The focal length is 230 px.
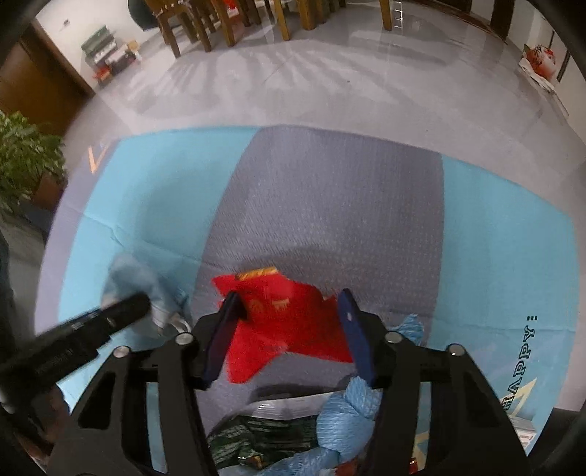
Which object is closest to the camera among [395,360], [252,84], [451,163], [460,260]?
[395,360]

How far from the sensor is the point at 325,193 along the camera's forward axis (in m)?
0.166

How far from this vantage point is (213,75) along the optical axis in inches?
33.28

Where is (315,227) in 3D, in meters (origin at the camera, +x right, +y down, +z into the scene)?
(0.017, -0.008, 0.160)

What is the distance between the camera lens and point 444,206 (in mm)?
149

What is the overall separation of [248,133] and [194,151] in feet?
0.199

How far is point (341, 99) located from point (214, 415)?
2.678ft

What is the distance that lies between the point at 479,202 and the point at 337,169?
0.131 metres

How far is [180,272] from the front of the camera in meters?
0.168

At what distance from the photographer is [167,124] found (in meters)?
0.777

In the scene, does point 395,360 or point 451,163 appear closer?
point 395,360

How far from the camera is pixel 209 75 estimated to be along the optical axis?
0.854m

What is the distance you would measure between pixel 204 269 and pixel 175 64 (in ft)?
5.458

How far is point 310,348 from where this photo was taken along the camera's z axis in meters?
0.117

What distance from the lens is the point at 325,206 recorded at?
163mm

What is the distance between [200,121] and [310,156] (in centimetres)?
75.1

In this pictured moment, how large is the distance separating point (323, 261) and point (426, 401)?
5.21 inches

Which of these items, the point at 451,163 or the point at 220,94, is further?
the point at 220,94

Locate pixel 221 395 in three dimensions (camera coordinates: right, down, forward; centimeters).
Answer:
(-5.2, 11.8, 13.4)

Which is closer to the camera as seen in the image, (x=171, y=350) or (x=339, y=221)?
(x=171, y=350)

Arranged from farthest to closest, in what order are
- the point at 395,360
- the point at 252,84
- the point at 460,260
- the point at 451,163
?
the point at 252,84 → the point at 451,163 → the point at 460,260 → the point at 395,360

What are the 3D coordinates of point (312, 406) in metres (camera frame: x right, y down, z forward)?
(0.014, 0.108, 0.116)

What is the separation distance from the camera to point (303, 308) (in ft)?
0.383
